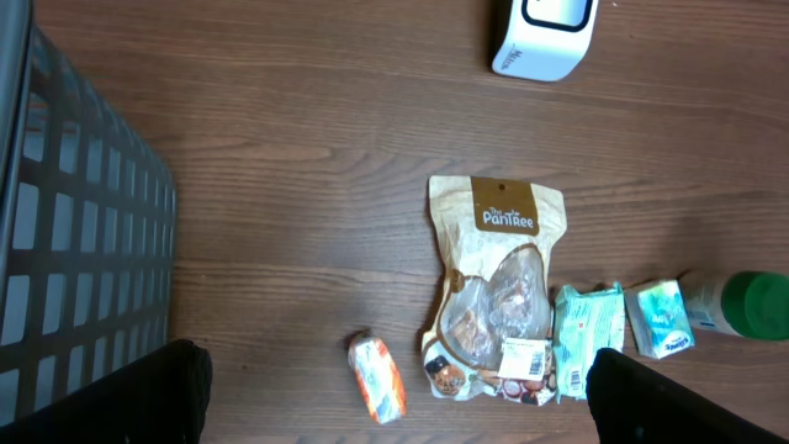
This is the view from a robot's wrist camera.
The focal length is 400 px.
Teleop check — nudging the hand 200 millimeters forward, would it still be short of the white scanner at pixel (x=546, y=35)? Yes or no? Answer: Yes.
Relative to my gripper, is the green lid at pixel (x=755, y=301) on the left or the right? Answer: Right.
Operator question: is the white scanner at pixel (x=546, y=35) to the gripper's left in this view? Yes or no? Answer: No.
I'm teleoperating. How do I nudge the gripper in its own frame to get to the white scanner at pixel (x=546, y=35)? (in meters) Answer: Right by 0.150 meters, up by 0.066 meters, forward by 0.368 meters.
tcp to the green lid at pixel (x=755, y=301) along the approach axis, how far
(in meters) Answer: Approximately 0.238 meters.
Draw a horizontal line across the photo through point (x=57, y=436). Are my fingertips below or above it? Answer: Above.
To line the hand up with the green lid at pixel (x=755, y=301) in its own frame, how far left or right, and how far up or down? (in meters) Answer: Right by 0.344 meters, down by 0.162 meters.
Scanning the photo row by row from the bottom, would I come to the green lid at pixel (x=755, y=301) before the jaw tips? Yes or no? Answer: No.
